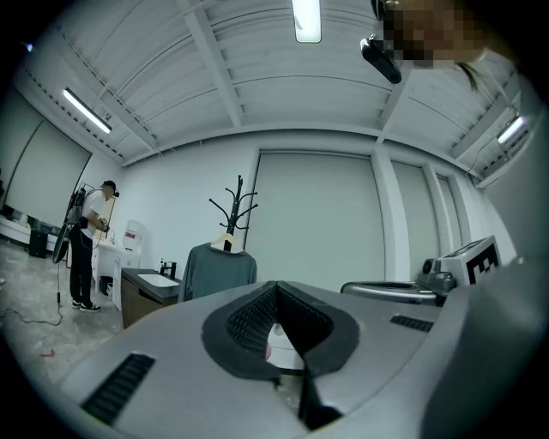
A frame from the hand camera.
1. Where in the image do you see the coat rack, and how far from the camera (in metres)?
(238, 202), 1.03 metres
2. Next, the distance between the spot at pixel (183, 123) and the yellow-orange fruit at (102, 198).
This image doesn't seem to have a yellow-orange fruit in it.
